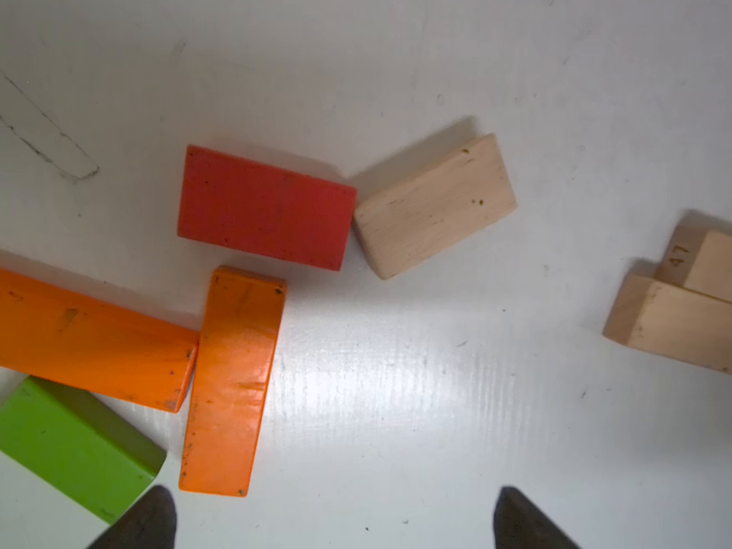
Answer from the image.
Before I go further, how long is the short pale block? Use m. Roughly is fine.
Approx. 0.06 meters

